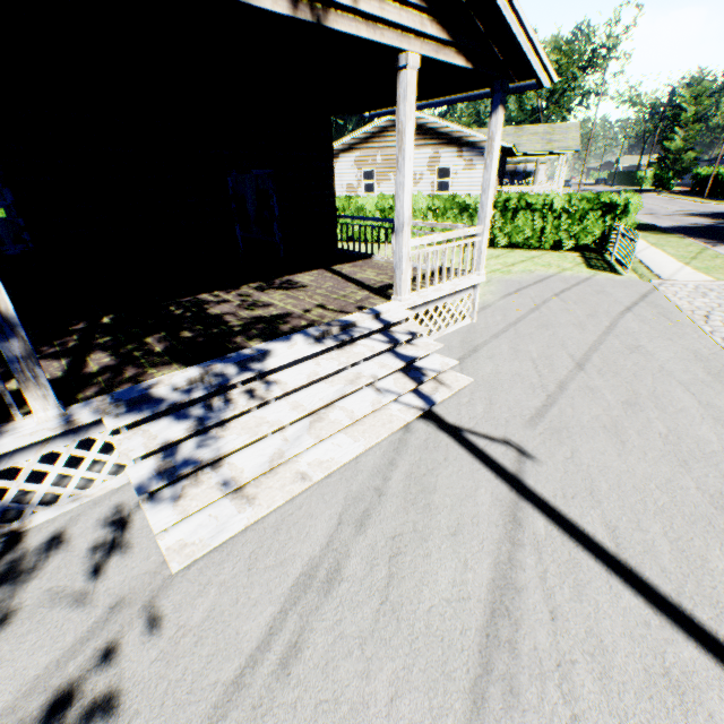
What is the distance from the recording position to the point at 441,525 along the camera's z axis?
352cm

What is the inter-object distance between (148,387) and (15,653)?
2.25 metres

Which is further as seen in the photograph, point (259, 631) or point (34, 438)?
point (34, 438)

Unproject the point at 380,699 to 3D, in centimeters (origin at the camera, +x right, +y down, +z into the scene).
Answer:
(12, 220, 236)

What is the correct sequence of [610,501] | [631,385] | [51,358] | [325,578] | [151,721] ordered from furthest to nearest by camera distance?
[631,385], [51,358], [610,501], [325,578], [151,721]

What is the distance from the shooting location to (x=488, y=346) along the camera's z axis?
23.5 feet

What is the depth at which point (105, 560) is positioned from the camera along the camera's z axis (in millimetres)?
3279

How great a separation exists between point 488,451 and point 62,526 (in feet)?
15.2

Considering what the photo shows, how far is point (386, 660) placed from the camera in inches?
101

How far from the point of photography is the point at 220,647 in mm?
2645

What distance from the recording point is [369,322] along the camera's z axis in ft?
18.7

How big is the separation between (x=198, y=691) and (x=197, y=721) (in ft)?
0.51

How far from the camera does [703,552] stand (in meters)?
3.21

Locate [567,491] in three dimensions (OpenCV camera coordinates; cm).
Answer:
(219, 138, 386)

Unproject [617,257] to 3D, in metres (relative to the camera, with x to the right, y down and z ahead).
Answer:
(9.07, -3.72, 12.87)

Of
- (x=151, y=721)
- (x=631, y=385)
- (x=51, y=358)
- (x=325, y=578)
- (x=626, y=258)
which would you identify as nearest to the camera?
(x=151, y=721)

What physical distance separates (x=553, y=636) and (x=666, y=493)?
2.22 m

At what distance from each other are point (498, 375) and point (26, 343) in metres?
6.02

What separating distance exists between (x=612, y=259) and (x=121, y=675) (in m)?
16.7

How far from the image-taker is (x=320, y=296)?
23.0 feet

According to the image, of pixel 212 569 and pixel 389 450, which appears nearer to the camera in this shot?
pixel 212 569

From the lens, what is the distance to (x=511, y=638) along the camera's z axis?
265cm

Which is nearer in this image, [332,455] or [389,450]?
[332,455]
